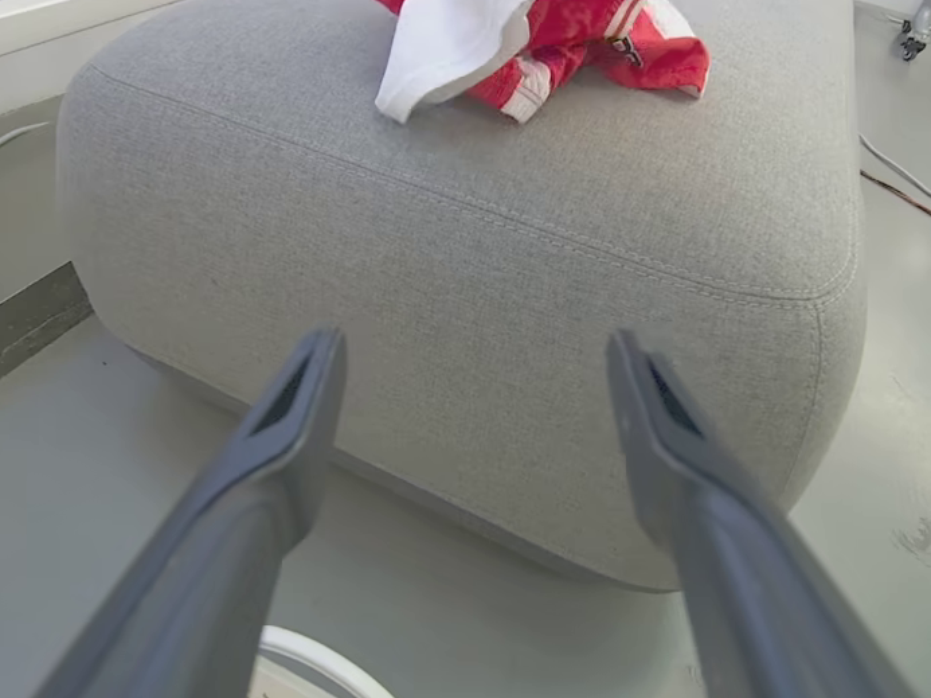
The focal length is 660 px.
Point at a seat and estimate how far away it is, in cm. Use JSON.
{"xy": [466, 226], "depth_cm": 34.2}
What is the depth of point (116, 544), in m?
0.501
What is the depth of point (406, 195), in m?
0.350
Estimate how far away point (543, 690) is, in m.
0.468
